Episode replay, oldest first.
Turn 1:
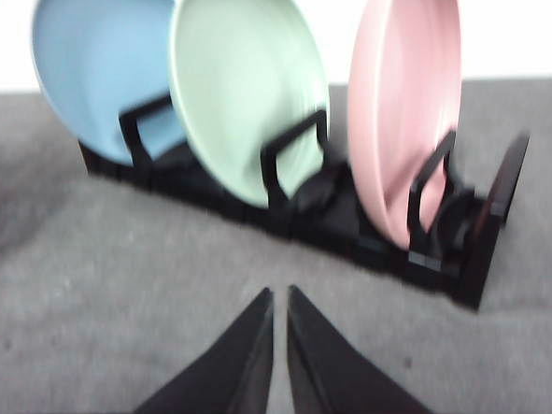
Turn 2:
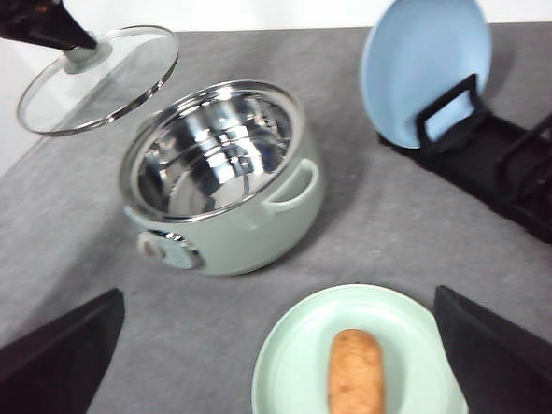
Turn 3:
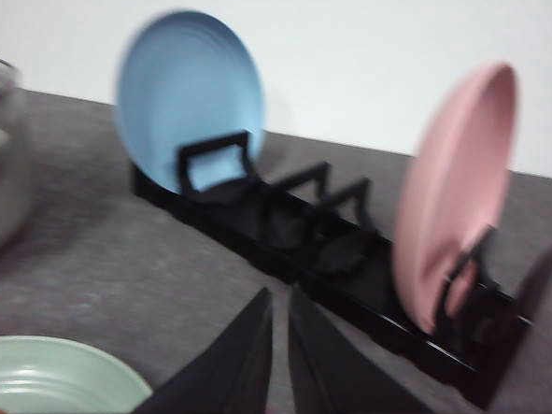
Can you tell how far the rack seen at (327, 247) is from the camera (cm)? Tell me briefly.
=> Roughly 39.9 cm.
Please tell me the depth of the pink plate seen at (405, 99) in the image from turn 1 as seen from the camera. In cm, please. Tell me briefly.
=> About 33.9 cm from the camera.
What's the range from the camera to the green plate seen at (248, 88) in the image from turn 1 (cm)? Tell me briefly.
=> 37.5 cm or so.
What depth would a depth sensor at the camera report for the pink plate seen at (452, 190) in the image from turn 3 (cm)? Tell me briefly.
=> Depth: 35.6 cm.
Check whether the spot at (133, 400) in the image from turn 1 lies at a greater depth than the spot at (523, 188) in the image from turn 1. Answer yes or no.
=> no
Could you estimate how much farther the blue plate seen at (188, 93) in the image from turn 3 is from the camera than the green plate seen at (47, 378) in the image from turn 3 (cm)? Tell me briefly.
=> I'd say 22.3 cm.
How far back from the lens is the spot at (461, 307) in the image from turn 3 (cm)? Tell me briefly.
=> The depth is 32.8 cm.
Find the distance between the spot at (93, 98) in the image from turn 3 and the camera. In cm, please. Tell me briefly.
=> That's 77.2 cm.
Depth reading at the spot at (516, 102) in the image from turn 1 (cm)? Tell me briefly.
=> About 58.7 cm from the camera.
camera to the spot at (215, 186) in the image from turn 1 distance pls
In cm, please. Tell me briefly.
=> Its depth is about 41.3 cm.
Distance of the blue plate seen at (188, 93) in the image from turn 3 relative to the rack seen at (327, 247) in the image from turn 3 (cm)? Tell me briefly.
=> It comes to 23.3 cm.
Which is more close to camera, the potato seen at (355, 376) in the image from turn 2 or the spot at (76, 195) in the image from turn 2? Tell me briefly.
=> The nearer one is the potato seen at (355, 376) in the image from turn 2.
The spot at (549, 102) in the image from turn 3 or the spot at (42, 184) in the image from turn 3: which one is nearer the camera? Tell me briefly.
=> Closer: the spot at (42, 184) in the image from turn 3
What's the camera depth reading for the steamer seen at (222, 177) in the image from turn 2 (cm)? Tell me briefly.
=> It's about 61.2 cm away.
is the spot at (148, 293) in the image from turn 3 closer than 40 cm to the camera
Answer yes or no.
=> yes
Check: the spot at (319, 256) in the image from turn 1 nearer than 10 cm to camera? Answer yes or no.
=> no
